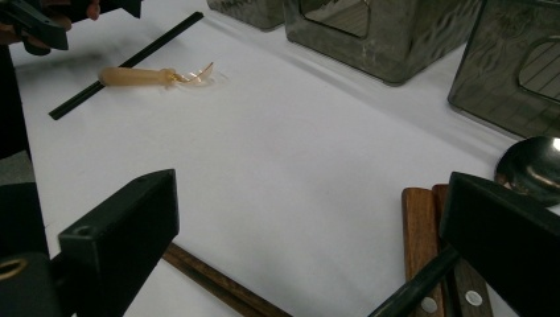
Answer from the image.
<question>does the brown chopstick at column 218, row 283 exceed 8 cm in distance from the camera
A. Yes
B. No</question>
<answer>A</answer>
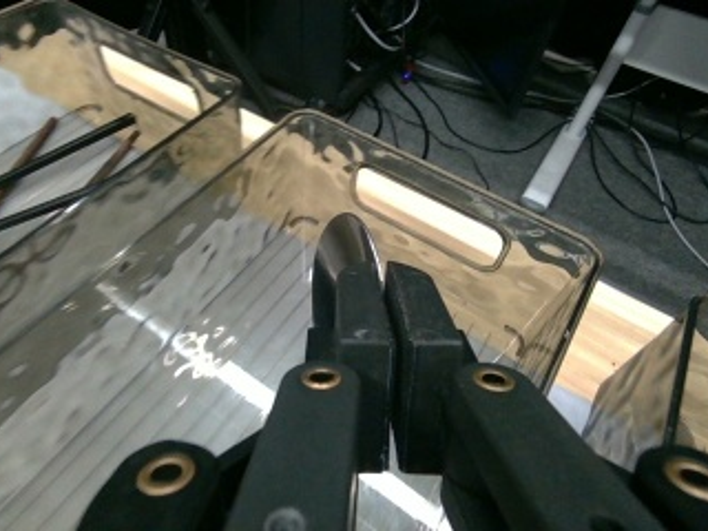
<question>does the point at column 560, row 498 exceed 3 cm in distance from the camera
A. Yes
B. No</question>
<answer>A</answer>
